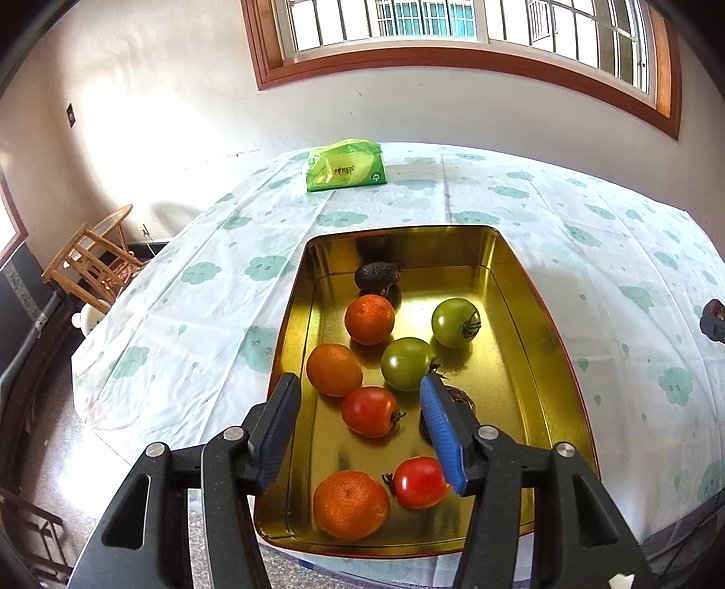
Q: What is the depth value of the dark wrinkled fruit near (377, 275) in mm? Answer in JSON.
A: {"value_mm": 232}
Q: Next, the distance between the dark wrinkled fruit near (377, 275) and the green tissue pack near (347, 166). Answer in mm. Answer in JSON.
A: {"value_mm": 269}
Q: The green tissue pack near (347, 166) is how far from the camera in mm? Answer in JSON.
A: {"value_mm": 408}
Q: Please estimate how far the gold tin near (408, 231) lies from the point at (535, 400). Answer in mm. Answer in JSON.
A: {"value_mm": 175}
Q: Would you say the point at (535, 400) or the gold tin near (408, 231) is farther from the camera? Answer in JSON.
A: {"value": "gold tin near (408, 231)"}
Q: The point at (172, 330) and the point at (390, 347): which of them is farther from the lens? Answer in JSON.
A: {"value": "point at (172, 330)"}
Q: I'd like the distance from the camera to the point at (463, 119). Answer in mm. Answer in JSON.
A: {"value_mm": 668}
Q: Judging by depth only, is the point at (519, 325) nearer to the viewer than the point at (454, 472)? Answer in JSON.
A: {"value": false}
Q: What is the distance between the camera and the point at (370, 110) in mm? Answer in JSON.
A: {"value_mm": 732}
